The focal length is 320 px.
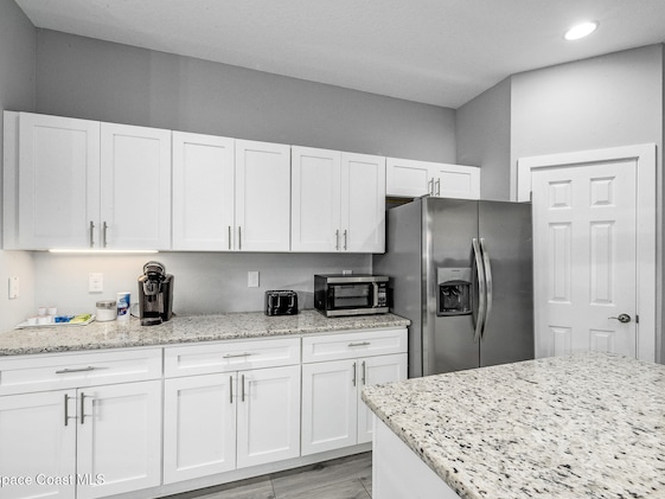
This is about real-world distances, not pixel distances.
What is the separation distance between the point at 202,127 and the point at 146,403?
6.49 ft

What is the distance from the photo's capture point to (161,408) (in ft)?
5.79

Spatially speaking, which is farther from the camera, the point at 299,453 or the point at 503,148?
the point at 503,148

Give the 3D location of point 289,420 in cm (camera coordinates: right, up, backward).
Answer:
(-28, -111, -205)

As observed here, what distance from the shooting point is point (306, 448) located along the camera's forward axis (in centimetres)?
209

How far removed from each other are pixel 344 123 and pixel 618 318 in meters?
2.64

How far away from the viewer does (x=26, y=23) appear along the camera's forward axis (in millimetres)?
1993

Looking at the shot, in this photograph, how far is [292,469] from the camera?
2.11m

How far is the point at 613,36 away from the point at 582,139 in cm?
67

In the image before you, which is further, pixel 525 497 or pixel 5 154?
pixel 5 154

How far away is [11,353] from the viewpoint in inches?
59.4

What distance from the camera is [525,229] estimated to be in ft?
8.00

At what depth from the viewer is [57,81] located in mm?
2144

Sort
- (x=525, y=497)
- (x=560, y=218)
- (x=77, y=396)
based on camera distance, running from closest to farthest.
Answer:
(x=525, y=497), (x=77, y=396), (x=560, y=218)

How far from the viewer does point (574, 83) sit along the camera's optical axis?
8.28 feet

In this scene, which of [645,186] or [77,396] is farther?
[645,186]

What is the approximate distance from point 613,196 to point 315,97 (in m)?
2.47

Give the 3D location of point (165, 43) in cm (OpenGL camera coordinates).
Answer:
(-123, 152, -229)

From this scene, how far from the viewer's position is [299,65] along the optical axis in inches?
102

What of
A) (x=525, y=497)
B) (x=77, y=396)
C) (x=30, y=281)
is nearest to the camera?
(x=525, y=497)

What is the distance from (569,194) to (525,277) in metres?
0.76

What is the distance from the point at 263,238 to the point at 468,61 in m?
2.14

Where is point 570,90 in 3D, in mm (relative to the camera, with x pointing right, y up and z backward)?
(1865, 1246, -2533)
